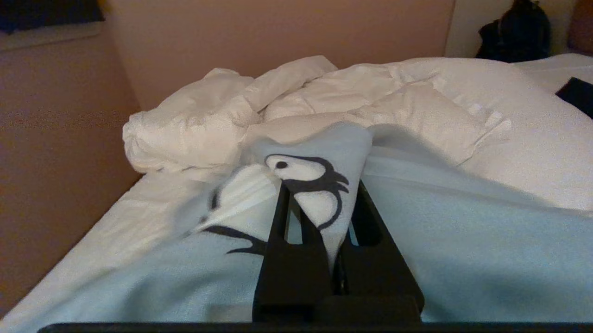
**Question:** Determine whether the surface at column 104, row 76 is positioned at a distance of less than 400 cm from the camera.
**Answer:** Yes

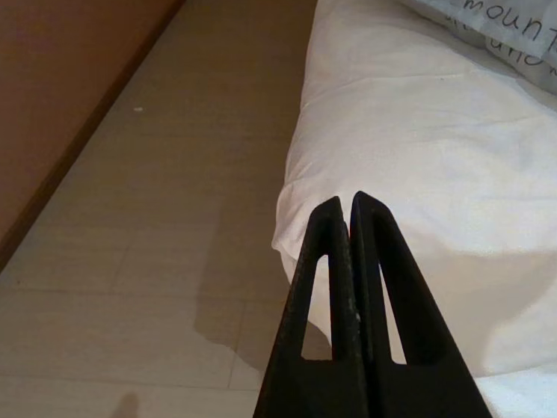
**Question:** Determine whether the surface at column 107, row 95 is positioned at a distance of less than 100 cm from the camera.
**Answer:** No

